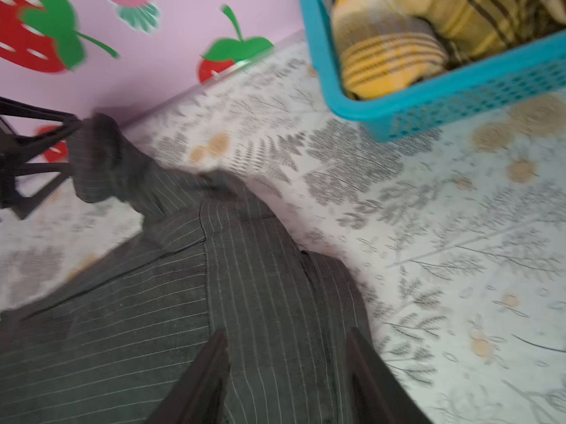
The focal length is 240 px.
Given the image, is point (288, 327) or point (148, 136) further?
point (148, 136)

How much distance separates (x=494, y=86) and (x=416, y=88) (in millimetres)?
77

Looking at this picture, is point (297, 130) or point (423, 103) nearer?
point (423, 103)

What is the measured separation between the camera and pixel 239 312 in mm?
219

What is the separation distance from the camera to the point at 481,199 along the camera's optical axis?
21.3 cm

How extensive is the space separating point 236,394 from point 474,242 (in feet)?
0.76

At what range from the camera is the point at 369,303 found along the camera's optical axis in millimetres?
228

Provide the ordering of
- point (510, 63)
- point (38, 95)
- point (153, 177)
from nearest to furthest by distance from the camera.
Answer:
point (510, 63) < point (153, 177) < point (38, 95)

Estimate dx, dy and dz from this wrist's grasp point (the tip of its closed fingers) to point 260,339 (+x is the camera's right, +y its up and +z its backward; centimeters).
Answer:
(-2.0, -5.2, -10.6)

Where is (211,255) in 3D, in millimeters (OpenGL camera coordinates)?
(-79, -45, -263)

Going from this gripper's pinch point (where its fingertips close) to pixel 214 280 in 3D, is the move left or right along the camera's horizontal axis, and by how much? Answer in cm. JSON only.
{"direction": "left", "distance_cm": 7.0}

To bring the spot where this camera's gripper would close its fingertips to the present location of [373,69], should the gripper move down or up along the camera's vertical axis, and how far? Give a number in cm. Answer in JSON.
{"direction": "up", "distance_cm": 14.8}

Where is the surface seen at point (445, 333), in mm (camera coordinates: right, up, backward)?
(137, -96, -200)

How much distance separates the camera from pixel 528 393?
6.83 inches

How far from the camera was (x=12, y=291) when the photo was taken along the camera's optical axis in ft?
1.55

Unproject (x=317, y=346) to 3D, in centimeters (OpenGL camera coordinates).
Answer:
(2.8, -10.3, -19.7)

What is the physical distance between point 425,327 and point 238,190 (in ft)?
0.78

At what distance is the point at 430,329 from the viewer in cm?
20.5

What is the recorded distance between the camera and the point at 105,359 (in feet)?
0.89

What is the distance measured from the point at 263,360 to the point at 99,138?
14.55 inches

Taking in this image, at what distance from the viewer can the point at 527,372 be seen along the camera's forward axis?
176mm

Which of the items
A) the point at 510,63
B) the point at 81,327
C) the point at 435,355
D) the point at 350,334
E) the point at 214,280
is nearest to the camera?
the point at 350,334

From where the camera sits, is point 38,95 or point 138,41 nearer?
point 138,41

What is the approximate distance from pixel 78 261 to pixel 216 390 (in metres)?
0.48

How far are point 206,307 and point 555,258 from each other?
0.30m

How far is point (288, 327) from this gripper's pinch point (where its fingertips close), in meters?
0.12

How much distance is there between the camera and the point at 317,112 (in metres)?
0.31
